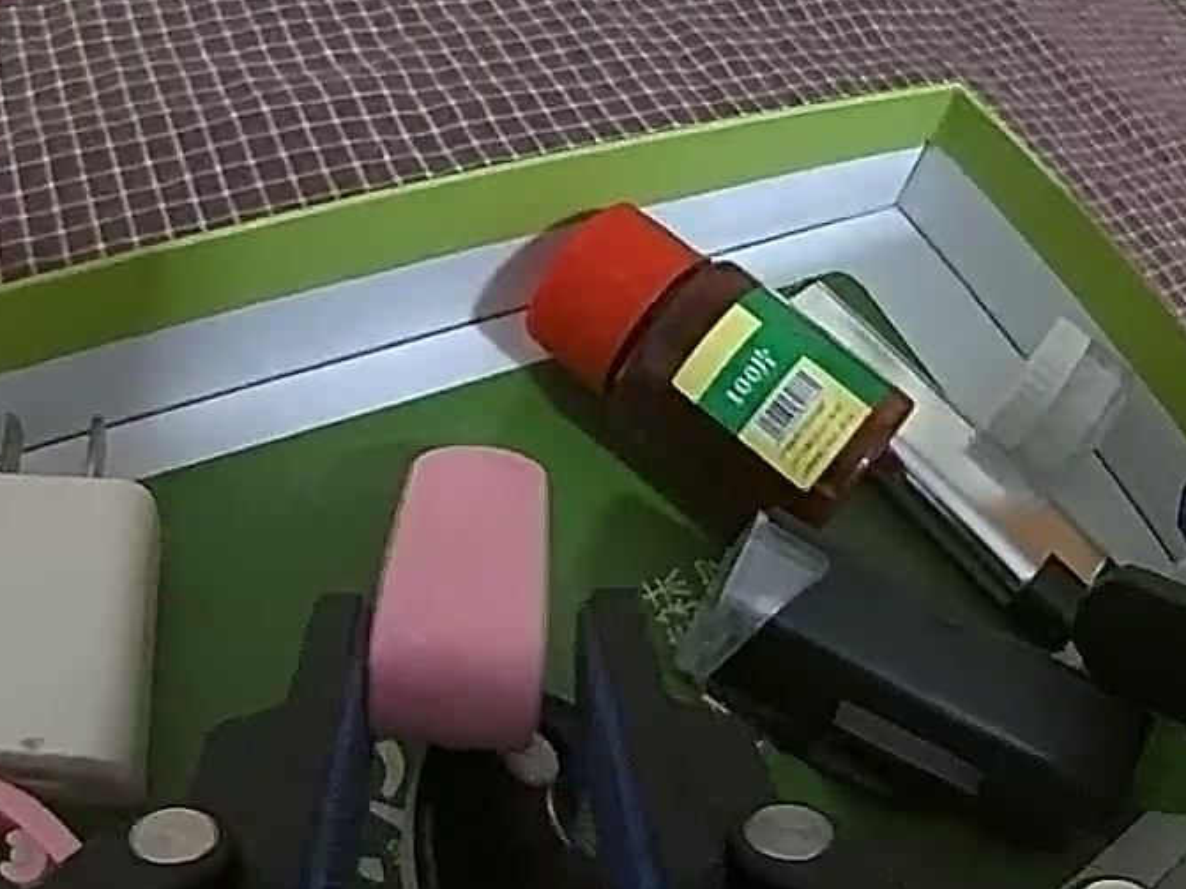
Prompt: If you were moving the white charger instead, would you move it left or right, as the camera sees it, to put it dead centre?
Response: Right

Prompt: Does the white charger sit sideways between the brown bottle located at x=748, y=398 and the image's right edge?
Response: No

